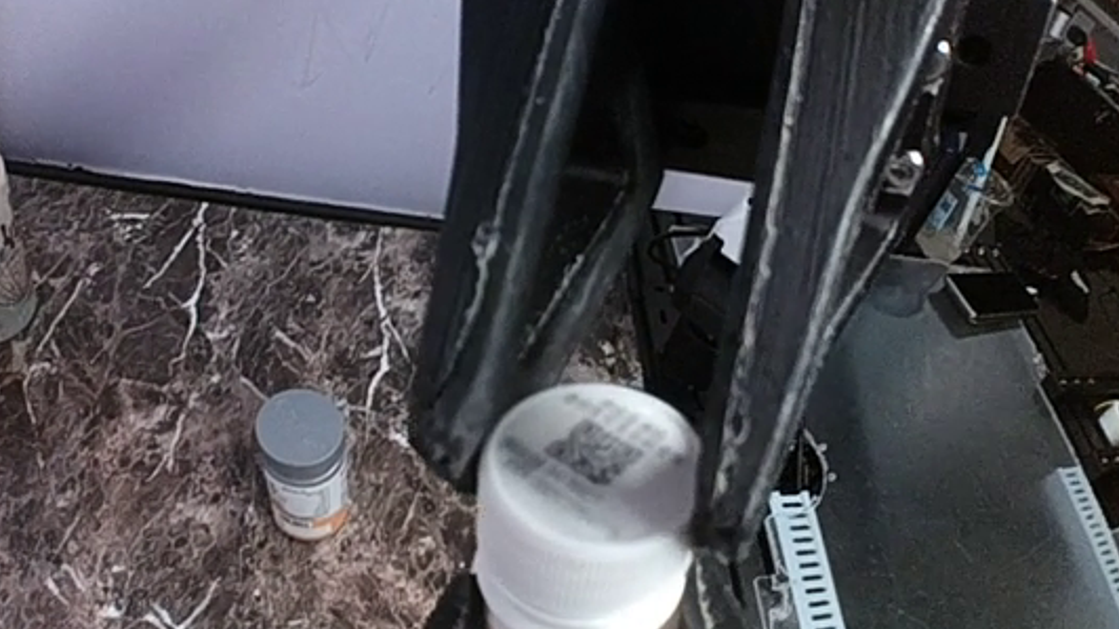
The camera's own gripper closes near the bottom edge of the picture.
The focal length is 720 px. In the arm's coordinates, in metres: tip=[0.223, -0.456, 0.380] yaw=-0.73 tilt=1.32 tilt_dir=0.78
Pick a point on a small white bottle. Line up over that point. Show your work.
Small white bottle: at (583, 556)
Spot straight below the gripper: (586, 600)
Error right in the image ≈ -0.009 m
Error up in the image ≈ -0.008 m, after correcting for the viewing angle (in raw pixels, the point is above the landing spot)
Image right, in the arm's axes = (cos(yaw), sin(yaw)) = (cos(-0.73), sin(-0.73)) = (0.745, -0.667)
Image up, in the arm's axes = (-sin(yaw), cos(yaw)) = (0.667, 0.745)
Move = error right * image right + error up * image up = -0.009 * (0.745, -0.667) + (-0.008) * (0.667, 0.745) = (-0.012, 0.000) m
Goal = tip + move = (0.223, -0.456) + (-0.012, 0.000) = (0.211, -0.456) m
Length of the move = sqrt((-0.012)^2 + 0.000^2) = 0.012 m
Lined up before the move (within 0.02 m)? 0.012 < 0.02, so yes
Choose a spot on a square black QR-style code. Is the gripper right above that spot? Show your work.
Square black QR-style code: at (589, 451)
Spot straight below the gripper: (586, 600)
Error right in the image ≈ -0.007 m
Error up in the image ≈ 0.005 m
Image right, in the arm's axes = (cos(yaw), sin(yaw)) = (cos(-0.73), sin(-0.73)) = (0.745, -0.667)
Image up, in the arm's axes = (-sin(yaw), cos(yaw)) = (0.667, 0.745)
Move = error right * image right + error up * image up = -0.007 * (0.745, -0.667) + 0.005 * (0.667, 0.745) = (-0.002, 0.008) m
Goal = tip + move = (0.223, -0.456) + (-0.002, 0.008) = (0.221, -0.448) m
Length of the move = sqrt((-0.002)^2 + 0.008^2) = 0.008 m
Lined up (within 0.02 m)? 0.008 < 0.02, so yes
